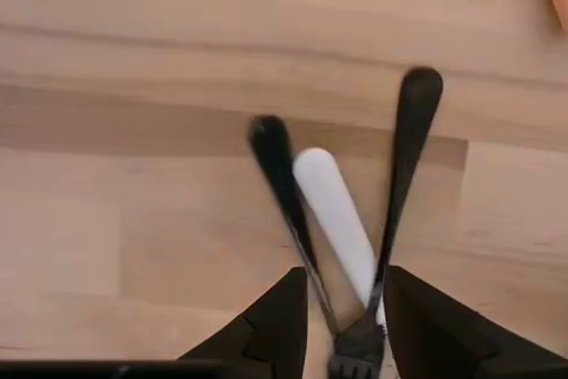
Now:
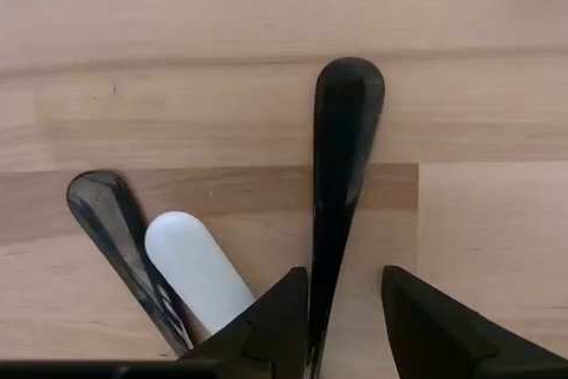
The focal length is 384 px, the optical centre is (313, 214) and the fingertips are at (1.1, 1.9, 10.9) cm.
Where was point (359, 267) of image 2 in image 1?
[421, 197]
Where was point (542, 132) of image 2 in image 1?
[541, 132]
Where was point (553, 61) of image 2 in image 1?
[552, 90]
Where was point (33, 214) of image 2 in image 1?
[219, 137]
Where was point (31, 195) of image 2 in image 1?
[220, 124]
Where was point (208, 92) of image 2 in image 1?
[344, 76]
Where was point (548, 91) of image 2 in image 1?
[547, 107]
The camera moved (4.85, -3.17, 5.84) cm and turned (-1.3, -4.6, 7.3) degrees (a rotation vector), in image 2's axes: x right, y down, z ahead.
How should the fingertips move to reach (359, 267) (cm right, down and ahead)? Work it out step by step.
In image 1: (421, 197)
Lens distortion: small
Corrected for the turn = (421, 197) rotated by (1.3, 4.6, -7.3) degrees = (452, 172)
Disparity in y = 172 − 267 = -95 px
Pixels from centre = 172 − 214 = -42 px
Depth = (focal length × move down − pixels from centre × move ahead) / disparity = (384 × (-3.17) − (-42) × 5.84) / (-95) = (-1217.28 − (-245.28)) / (-95) = -972 / (-95) = 10.2 cm
Right of the camera = (x − centre x) × depth / focal length = (359 − 313) × 10.2 / 384 = 1.2 cm
Down from the camera = (y − centre y) × depth / focal length = (267 − 214) × 10.2 / 384 = 1.4 cm
From the fingertips = (right, down, depth) − fingertips = (1.2, 1.4, 10.2) − (1.1, 1.9, 10.9) = (0.1, -0.5, -0.7) cm
If I closed now, would that point be between the fingertips? yes
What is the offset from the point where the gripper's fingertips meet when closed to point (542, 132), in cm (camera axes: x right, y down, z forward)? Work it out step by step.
In image 1: (541, 132)
Lens distortion: small
Corrected for the turn = (541, 132) rotated by (1.3, 4.6, -7.3) degrees = (573, 86)
Disparity in y = 86 − 132 = -46 px
Pixels from centre = 86 − 214 = -128 px
Depth = (focal length × move down − pixels from centre × move ahead) / disparity = (384 × (-3.17) − (-128) × 5.84) / (-46) = (-1217.28 − (-747.52)) / (-46) = -469.76 / (-46) = 10.2 cm
Right of the camera = (x − centre x) × depth / focal length = (542 − 313) × 10.2 / 384 = 6.1 cm
Down from the camera = (y − centre y) × depth / focal length = (132 − 214) × 10.2 / 384 = -2.2 cm
From the fingertips = (right, down, depth) − fingertips = (6.1, -2.2, 10.2) − (1.1, 1.9, 10.9) = (5.0, -4.1, -0.7) cm
If I closed now, would that point be between the fingertips? no
